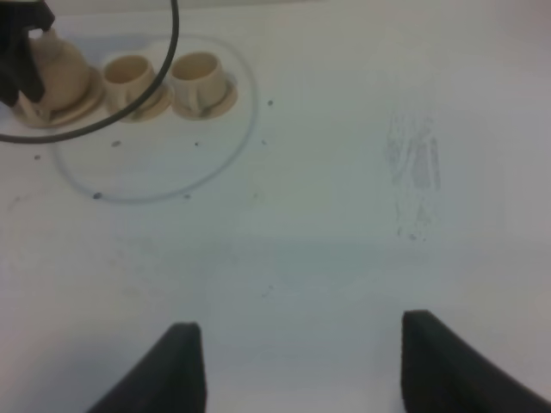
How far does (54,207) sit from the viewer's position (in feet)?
1.537

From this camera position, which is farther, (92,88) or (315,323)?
(92,88)

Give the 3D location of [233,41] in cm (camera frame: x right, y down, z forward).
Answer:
(-5.1, -19.4, 61.7)

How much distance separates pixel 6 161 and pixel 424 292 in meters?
0.403

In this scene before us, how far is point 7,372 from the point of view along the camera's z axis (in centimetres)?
36.9

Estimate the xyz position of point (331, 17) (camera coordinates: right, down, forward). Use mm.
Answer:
(65, -228, 635)

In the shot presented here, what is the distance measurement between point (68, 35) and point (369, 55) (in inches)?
14.33

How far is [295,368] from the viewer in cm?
35.2

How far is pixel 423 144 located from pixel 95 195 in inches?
11.81

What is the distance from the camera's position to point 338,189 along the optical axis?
1.494 feet

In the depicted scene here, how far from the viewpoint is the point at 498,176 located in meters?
0.447

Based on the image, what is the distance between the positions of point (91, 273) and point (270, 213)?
15.2 cm

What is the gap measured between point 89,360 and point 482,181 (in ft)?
1.110

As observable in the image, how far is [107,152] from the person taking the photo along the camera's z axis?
20.05 inches

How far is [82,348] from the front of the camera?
0.378 m

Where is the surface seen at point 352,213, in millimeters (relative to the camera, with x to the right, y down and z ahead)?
(62, 5, 436)

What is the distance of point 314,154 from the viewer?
0.486 m

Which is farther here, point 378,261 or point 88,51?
point 88,51

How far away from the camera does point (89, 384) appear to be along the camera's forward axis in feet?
1.176

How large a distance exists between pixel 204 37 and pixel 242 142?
0.192m
